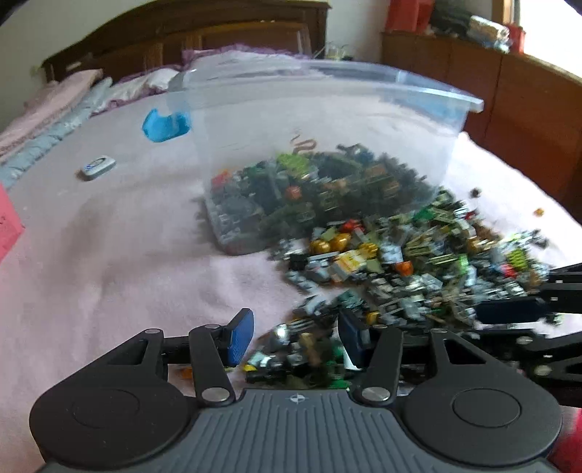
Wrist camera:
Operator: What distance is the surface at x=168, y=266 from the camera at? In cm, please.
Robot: 21.2
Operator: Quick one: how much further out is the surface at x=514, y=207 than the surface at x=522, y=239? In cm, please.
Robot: 5.2
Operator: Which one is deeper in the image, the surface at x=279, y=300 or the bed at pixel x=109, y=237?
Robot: bed at pixel x=109, y=237
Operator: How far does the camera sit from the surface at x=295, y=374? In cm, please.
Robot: 14.5
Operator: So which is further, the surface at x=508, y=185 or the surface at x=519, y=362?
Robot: surface at x=508, y=185
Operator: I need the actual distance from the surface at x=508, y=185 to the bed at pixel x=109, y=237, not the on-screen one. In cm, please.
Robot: 57.2
